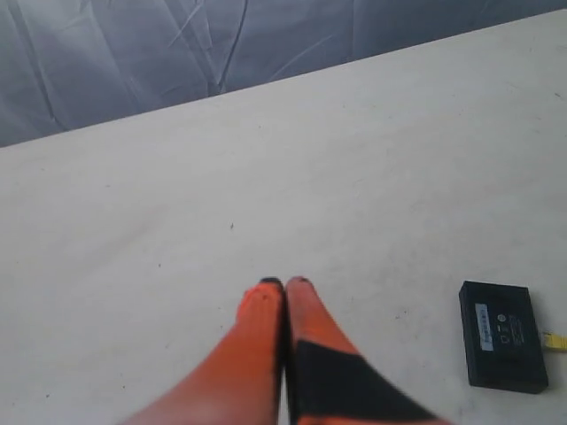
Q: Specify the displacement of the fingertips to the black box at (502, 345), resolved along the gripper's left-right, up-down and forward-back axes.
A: 17.4cm to the right, 16.6cm down and 18.5cm forward
